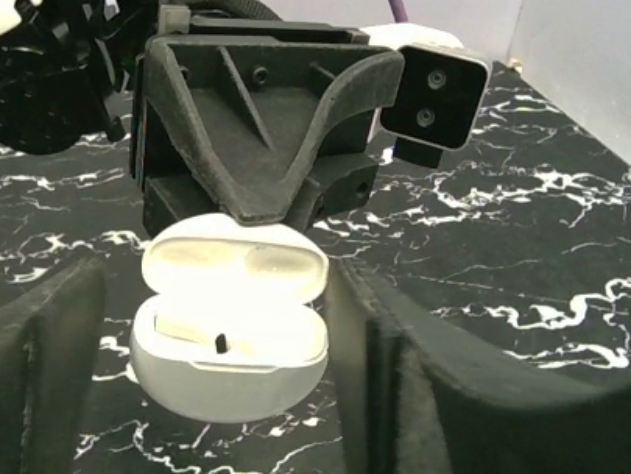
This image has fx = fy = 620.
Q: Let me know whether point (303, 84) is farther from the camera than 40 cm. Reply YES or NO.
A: NO
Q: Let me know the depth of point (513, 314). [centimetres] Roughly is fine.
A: It's 46 cm away.
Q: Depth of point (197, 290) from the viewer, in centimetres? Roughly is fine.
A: Somewhere near 15 cm.
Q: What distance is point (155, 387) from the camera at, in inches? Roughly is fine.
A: It's about 6 in away.
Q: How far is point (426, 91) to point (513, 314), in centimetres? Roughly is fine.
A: 24 cm or so.
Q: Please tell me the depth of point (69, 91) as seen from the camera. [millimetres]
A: It's about 282 mm away.
